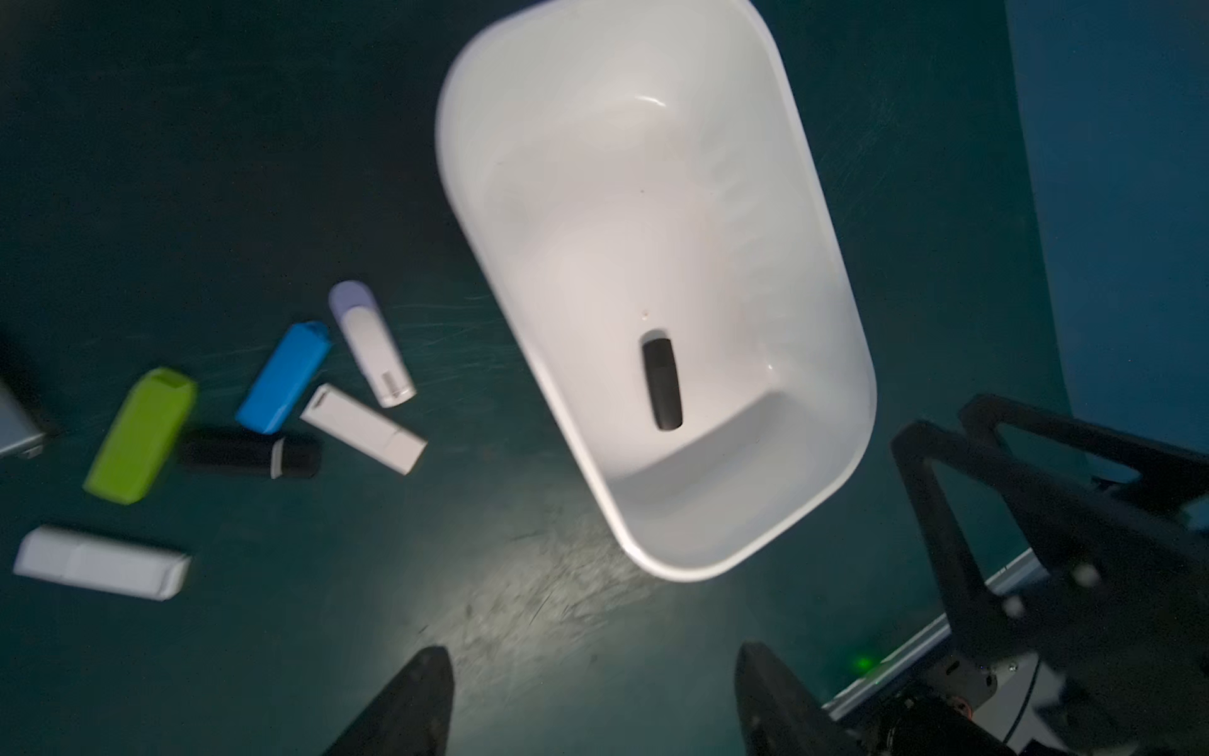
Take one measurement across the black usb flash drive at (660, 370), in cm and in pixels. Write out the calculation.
Physical size ≈ 6.0 cm
Edges: (653, 331), (672, 430)
Size in the image = √((672 - 653)² + (430 - 331)²) = 101 px
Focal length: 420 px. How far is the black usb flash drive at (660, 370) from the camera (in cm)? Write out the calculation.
Distance from the camera = focal length · physical size / size in the image = 420 · 6.0 / 101 = 25.0 cm
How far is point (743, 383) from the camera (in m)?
0.282
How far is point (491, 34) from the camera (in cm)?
15.9
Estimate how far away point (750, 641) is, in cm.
30.8
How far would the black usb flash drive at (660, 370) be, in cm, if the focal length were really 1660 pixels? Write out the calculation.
Distance from the camera = focal length · physical size / size in the image = 1660 · 6.0 / 101 = 98.6 cm
